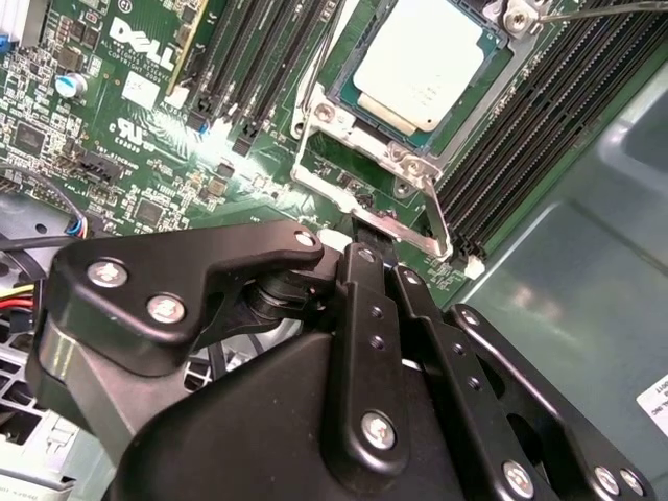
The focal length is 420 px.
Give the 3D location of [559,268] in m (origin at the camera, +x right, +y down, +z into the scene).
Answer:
(0.099, 0.009, 0.178)

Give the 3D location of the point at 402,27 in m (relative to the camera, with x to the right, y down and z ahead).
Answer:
(0.027, -0.085, 0.159)

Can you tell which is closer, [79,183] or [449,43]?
[449,43]

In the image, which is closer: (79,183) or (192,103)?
(192,103)

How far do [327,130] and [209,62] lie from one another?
5.5 centimetres

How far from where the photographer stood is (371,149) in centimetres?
18.4

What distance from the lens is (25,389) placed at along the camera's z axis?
0.19m

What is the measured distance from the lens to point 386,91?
17.0 cm

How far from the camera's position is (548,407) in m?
0.10

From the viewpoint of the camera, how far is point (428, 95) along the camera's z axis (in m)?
0.17

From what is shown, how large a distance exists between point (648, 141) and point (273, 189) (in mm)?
163

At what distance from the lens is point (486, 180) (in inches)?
7.72

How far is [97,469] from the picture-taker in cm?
17.0

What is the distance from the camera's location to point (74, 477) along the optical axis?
17.2 centimetres

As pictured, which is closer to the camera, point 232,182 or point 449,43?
point 449,43

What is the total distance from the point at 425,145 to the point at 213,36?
0.326ft

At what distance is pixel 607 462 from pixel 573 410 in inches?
0.57
